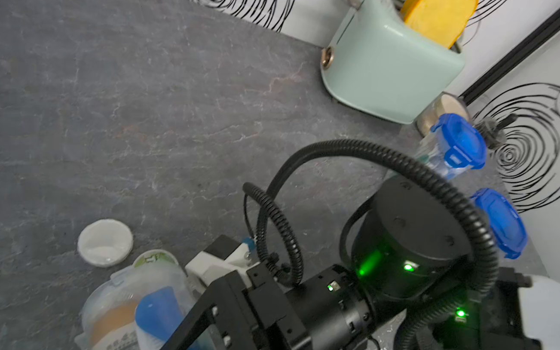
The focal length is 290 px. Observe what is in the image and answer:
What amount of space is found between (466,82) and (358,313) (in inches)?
34.87

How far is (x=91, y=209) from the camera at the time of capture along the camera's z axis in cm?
31.3

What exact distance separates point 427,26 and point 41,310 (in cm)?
61.0

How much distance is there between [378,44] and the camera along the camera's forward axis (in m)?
0.473

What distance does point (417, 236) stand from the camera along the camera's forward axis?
0.489 feet

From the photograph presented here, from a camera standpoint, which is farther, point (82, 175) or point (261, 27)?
point (261, 27)

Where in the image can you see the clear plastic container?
(128,278)

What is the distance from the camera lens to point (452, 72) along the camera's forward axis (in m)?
0.513

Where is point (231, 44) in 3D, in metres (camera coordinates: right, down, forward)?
(-0.083, -0.214, 0.537)

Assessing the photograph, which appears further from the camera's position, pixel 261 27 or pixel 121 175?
pixel 261 27

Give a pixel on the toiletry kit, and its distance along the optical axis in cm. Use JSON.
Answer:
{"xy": [112, 341], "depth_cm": 18.8}

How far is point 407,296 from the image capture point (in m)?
0.170

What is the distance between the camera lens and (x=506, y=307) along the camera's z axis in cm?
19.0

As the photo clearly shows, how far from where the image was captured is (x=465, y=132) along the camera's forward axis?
1.376 ft

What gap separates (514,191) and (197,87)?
0.815m

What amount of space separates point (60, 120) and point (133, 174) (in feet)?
0.315

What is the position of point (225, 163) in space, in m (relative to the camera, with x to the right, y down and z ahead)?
(-0.073, -0.013, 0.407)

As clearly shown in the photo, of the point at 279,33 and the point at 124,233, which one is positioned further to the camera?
the point at 279,33

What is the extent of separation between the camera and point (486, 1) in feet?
2.147
